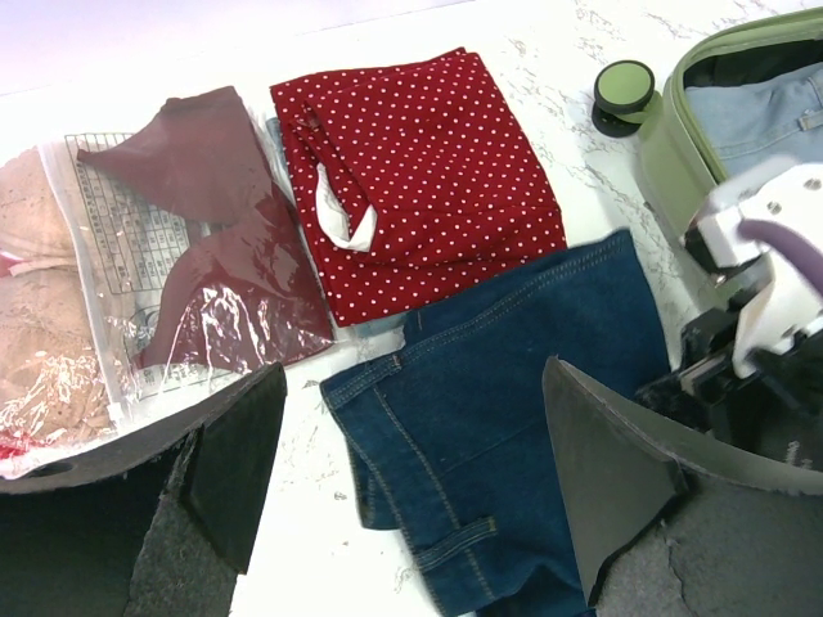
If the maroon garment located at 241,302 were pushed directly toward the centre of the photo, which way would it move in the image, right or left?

right

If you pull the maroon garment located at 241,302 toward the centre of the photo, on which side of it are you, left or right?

right

